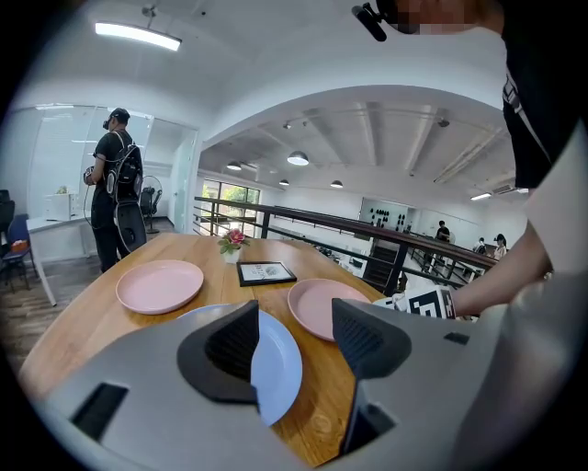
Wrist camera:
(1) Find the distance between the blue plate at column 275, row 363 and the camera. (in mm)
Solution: That's 188 millimeters.
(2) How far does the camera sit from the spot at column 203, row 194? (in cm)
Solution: 462.2 centimeters from the camera.
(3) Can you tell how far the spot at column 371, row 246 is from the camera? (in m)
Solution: About 4.562 meters.
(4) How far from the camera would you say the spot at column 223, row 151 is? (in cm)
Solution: Roughly 427.9 centimeters.
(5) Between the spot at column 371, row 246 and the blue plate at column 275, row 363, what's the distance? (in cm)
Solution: Approximately 518.5 centimeters.
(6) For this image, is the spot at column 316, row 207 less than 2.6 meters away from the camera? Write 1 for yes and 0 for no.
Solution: 0
